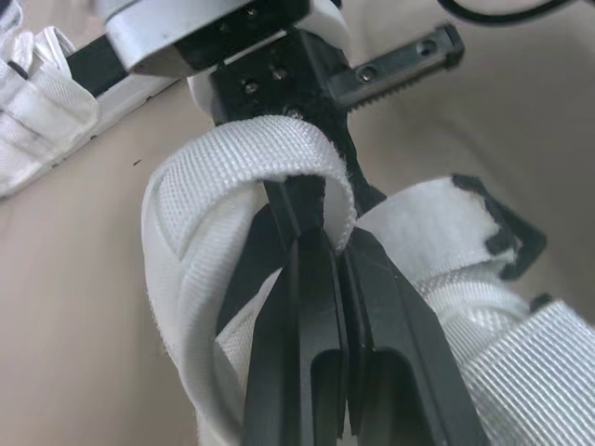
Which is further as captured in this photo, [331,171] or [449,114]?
[449,114]

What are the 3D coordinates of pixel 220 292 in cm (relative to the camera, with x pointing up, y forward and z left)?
(-1.3, 6.6, 1.4)

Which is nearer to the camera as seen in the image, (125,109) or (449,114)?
(449,114)

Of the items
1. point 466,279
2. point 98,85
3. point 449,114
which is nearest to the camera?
point 466,279

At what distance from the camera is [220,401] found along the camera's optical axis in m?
0.072

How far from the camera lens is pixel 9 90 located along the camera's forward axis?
231 mm

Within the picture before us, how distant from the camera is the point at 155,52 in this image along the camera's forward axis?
0.258 feet

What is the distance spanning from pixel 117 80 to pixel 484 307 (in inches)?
11.08

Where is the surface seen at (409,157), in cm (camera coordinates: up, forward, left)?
(3.2, 18.3, -5.5)

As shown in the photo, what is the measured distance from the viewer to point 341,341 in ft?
0.198

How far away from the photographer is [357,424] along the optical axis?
0.066 metres

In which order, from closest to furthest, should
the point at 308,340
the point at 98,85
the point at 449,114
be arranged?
the point at 308,340, the point at 449,114, the point at 98,85

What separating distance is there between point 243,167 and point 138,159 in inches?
8.20

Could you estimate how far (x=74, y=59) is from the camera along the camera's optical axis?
27.3 centimetres

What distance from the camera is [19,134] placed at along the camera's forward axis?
9.48 inches

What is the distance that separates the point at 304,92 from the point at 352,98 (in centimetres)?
1.7

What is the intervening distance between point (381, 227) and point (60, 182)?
0.248 metres

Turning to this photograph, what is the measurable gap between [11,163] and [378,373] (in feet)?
0.945

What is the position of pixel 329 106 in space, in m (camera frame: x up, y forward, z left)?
(0.038, 0.122, -0.010)

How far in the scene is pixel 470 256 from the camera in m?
0.090

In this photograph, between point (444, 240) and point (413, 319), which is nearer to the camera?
point (413, 319)

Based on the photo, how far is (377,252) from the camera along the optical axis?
3.12 inches

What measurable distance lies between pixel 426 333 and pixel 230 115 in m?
0.094
